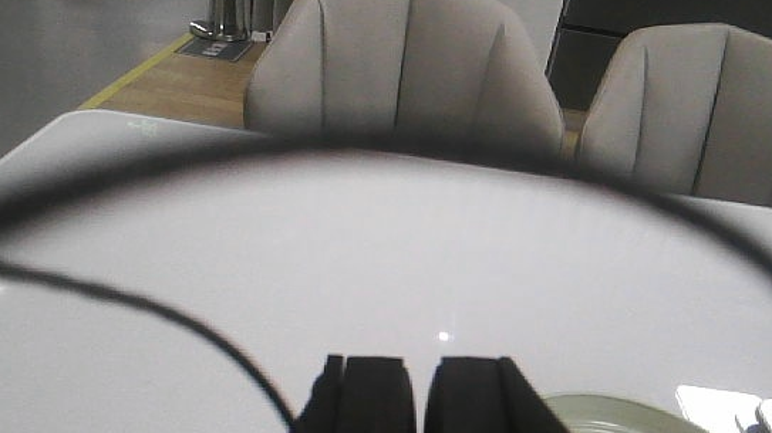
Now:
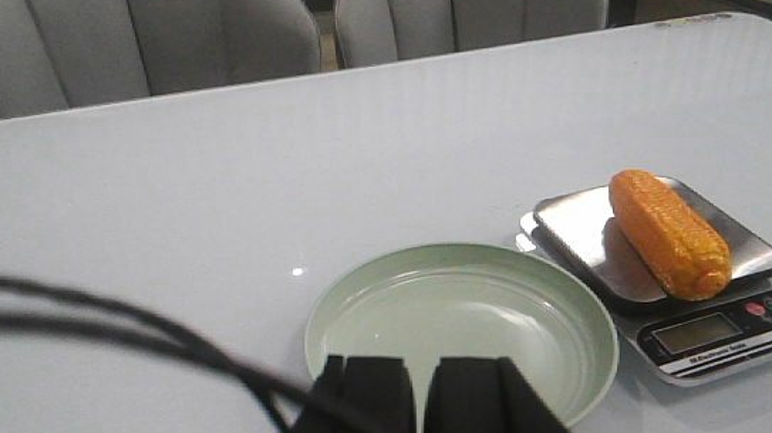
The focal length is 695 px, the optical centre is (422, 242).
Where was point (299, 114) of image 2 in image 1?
[525, 209]
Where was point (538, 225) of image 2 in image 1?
[758, 422]
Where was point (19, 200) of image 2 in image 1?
[261, 212]
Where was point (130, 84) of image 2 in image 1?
[378, 130]
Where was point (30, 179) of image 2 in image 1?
[276, 195]
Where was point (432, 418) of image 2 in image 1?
on the gripper
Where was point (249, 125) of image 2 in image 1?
[475, 206]
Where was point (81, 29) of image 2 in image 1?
[357, 72]
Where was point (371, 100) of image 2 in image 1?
[600, 217]
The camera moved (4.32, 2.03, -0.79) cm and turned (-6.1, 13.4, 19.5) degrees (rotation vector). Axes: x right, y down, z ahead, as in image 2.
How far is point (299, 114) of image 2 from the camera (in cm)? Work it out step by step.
Same point in image 1: (525, 209)
Lens distortion: small
Corrected for the turn = (525, 209) rotated by (6.1, -13.4, -19.5) degrees = (335, 130)
Disparity in x = 335 - 299 = 36 px
Pixels from centre = 335 - 422 = -87 px
Depth = (focal length · move right - pixels from centre · move ahead) / disparity = (695 · 4.32 - (-87) · (-0.79)) / 36 = (3002.4 - 68.73) / 36 = 2933.67 / 36 = 81.5 cm
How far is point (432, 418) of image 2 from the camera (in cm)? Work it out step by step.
Same point in image 1: it moves with the camera, so can't triangulate
Estimated depth ≈ 10.1 cm
